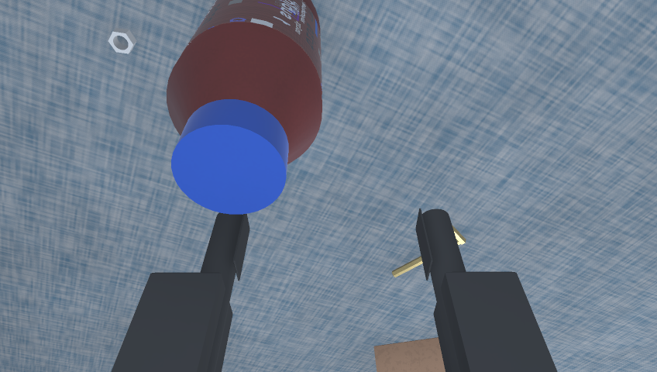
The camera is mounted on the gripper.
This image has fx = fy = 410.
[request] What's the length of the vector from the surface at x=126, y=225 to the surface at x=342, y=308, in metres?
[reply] approximately 0.174 metres
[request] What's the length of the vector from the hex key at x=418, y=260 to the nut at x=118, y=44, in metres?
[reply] approximately 0.226 metres
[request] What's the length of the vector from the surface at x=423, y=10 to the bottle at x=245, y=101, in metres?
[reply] approximately 0.117 metres
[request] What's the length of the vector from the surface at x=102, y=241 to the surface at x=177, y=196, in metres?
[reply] approximately 0.071 metres
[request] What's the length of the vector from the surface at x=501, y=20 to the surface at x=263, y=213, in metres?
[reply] approximately 0.172 metres
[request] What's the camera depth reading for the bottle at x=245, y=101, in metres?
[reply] approximately 0.110 metres
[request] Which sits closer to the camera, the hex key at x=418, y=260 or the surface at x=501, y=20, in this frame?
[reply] the surface at x=501, y=20
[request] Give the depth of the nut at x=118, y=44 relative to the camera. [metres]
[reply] approximately 0.193 metres
